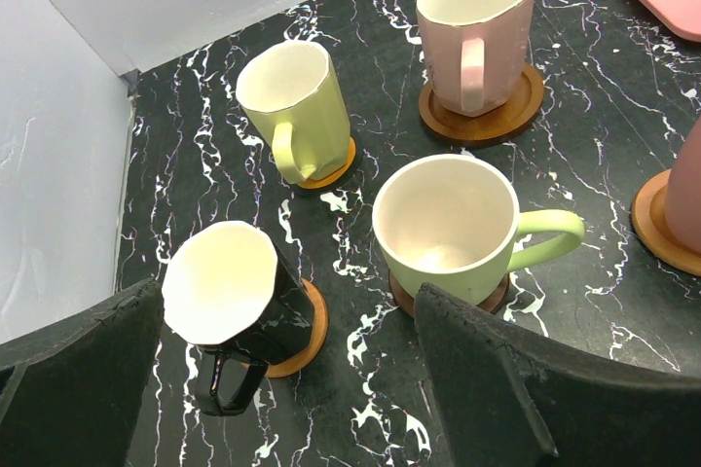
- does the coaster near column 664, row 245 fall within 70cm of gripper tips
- Yes
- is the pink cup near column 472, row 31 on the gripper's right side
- Yes
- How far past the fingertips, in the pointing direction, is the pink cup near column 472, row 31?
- Something like 21.9cm.
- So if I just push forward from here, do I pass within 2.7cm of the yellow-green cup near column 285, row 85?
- No
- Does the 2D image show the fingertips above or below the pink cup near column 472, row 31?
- The fingertips appear below the pink cup near column 472, row 31 in the 2D image.
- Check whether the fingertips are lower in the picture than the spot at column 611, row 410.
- No.
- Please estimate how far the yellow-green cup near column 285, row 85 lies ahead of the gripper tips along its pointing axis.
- The yellow-green cup near column 285, row 85: 25.1cm.
